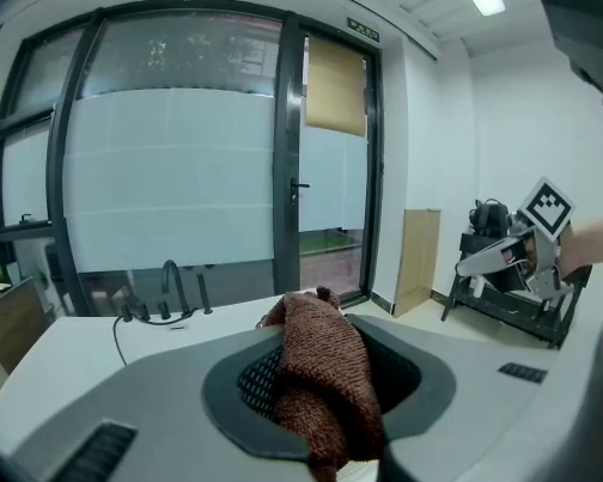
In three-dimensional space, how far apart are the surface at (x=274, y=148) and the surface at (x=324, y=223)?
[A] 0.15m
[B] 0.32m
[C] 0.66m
[C]
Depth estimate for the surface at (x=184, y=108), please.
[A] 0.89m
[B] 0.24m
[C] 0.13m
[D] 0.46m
[A]
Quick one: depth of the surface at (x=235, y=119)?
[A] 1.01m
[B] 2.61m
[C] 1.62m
[A]
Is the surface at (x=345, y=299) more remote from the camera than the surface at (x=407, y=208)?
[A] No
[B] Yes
[B]
